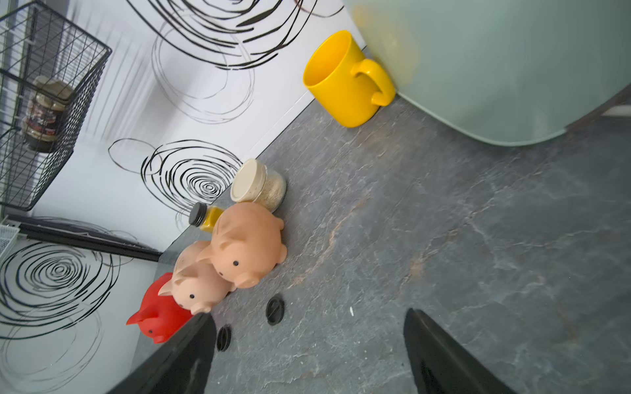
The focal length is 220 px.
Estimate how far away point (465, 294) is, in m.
0.18
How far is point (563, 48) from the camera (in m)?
0.12
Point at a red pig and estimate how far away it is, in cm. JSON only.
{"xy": [160, 317], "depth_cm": 42.0}
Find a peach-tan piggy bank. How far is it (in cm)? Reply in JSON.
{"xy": [246, 249], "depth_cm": 29.7}
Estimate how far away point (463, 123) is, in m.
0.20
